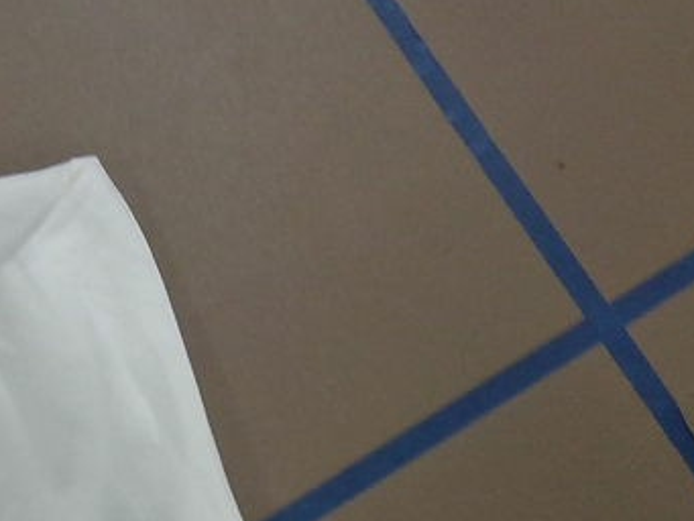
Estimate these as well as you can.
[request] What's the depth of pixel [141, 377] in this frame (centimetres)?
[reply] 32.8 cm.
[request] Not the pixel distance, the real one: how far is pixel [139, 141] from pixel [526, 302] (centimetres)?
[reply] 15.6 cm.
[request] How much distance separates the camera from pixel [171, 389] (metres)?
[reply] 0.329 m.
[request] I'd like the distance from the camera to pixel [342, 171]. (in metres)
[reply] 0.361 m.
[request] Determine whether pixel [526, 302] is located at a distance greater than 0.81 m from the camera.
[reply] No.
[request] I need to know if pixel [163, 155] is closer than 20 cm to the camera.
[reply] No.
